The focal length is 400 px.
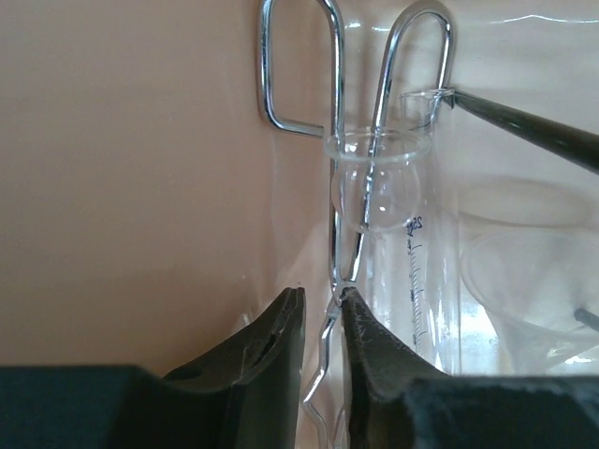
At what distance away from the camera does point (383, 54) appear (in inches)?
5.94

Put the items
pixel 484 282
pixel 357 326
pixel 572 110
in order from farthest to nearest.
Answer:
1. pixel 484 282
2. pixel 572 110
3. pixel 357 326

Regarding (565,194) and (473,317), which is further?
(473,317)

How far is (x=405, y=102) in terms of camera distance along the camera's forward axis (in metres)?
0.157

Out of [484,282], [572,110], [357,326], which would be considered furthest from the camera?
[484,282]

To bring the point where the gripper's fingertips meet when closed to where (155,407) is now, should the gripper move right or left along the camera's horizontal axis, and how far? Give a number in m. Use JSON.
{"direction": "left", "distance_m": 0.023}

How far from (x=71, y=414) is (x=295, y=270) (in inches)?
5.08

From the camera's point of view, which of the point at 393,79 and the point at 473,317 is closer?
the point at 393,79

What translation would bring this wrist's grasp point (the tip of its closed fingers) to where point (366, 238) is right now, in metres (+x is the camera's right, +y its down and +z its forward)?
(0.021, -0.020, 0.025)

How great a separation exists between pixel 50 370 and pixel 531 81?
0.169m

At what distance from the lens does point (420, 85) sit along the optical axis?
0.508 feet

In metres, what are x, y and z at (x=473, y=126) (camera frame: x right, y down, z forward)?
(0.070, -0.039, 0.155)

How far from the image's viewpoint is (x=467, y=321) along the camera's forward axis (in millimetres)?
177

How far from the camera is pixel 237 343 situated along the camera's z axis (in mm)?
91

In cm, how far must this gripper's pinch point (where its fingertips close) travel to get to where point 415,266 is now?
5.0

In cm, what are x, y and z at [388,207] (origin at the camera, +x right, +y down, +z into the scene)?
(3.8, -0.7, 16.8)

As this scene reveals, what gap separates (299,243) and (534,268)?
0.102 metres

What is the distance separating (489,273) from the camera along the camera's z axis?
169 millimetres

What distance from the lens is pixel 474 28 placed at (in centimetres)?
14.5

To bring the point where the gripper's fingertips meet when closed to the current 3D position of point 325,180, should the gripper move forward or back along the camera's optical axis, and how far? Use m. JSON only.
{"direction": "forward", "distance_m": 0.019}

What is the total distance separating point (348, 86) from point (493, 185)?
72 mm

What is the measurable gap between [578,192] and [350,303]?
108 mm

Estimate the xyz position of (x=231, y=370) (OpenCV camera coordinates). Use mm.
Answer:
(-12, 27, 75)

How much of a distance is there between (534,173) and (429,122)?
0.157 ft

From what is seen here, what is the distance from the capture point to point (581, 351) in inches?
6.51

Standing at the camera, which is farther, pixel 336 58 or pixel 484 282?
pixel 484 282

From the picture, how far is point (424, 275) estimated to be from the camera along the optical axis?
17.4 centimetres
